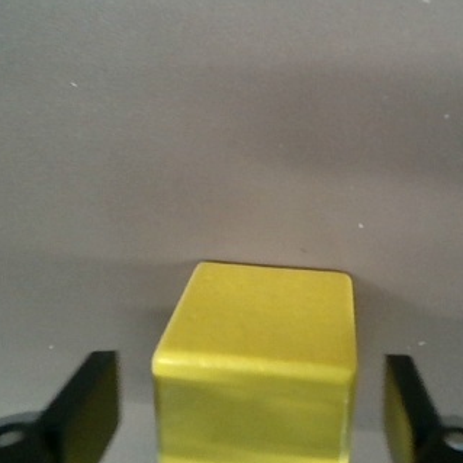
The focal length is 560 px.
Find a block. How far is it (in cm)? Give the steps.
Location: (256, 402)
Endpoints: (154, 382), (353, 398)
Span in the image = sqrt((353 - 154)^2 + (398 - 382)^2) = 200 px
Physical span: about 4.9 cm
Distance from the camera = focal length * physical span / span in the image = 560 * 4.9 / 200 = 13.7 cm
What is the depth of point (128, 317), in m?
0.190
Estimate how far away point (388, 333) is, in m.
0.185
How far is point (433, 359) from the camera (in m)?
0.188
